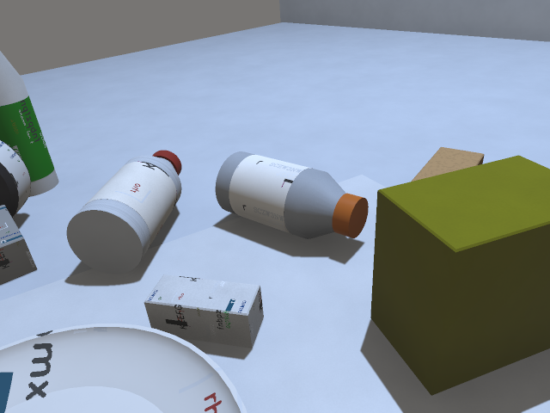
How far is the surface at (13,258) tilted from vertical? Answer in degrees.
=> about 0 degrees
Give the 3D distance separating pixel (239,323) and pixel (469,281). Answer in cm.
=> about 12.0 cm
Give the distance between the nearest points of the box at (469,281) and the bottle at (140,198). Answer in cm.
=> about 15.6 cm
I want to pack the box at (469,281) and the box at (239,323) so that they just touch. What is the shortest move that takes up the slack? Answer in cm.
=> about 6.4 cm
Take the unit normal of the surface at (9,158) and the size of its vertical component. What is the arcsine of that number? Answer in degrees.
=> about 25 degrees
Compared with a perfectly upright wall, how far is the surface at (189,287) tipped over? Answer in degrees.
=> about 90 degrees
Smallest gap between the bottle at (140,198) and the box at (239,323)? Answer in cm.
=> about 4.0 cm
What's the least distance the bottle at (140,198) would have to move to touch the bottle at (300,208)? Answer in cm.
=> about 3.5 cm
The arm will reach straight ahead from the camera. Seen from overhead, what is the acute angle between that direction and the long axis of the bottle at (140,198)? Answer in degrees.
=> about 9 degrees
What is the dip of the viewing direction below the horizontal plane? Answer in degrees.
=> about 30 degrees
